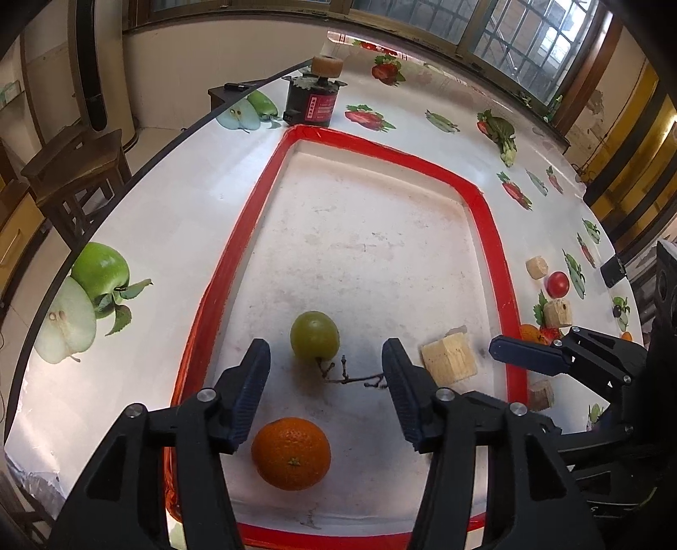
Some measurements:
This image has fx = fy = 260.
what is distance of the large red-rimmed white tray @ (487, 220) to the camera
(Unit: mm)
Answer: 219 mm.
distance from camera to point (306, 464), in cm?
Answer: 9 cm.
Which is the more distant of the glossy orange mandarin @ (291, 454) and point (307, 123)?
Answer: Point (307, 123).
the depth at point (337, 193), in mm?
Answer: 216 mm.
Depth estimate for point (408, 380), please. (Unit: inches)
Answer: 3 in.
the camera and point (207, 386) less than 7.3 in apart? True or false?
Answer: True.
